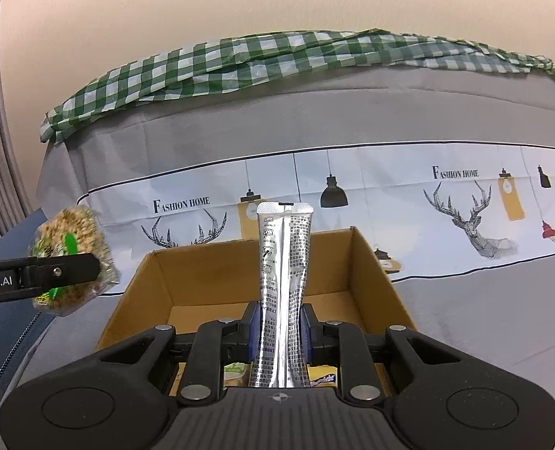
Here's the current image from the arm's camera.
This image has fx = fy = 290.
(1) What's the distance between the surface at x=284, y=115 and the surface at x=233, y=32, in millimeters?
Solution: 313 millimeters
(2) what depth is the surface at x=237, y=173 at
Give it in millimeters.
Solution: 571 millimeters
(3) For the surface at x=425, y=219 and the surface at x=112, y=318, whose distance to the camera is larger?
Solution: The surface at x=425, y=219
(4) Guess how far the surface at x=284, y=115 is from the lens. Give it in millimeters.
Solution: 551 millimeters
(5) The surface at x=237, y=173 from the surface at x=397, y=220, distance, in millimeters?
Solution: 336 millimeters
